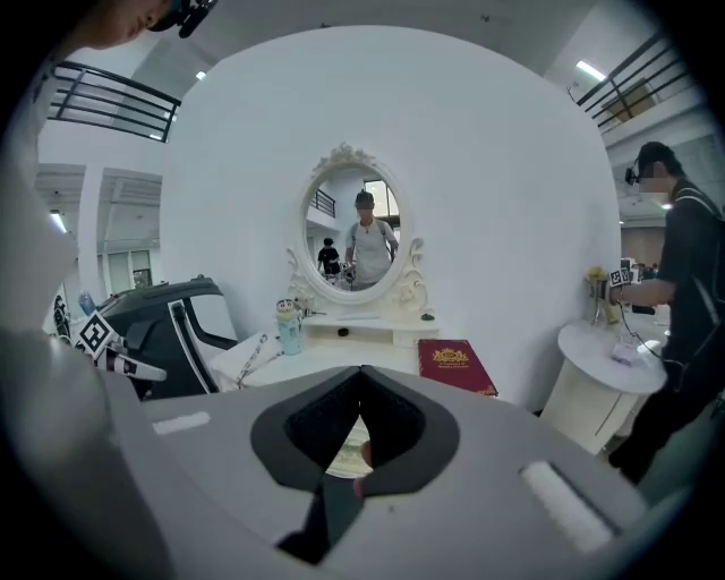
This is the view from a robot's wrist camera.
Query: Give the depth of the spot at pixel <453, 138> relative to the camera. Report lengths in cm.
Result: 54.9 centimeters.
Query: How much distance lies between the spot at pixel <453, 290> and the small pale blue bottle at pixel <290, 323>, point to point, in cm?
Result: 64.8 centimeters.
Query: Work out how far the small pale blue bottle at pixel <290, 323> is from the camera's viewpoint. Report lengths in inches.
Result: 23.1 inches.
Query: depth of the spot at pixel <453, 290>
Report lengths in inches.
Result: 25.8 inches.
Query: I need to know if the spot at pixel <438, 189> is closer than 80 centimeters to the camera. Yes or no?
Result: Yes.
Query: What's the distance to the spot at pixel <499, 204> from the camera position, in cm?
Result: 56.0 centimeters.
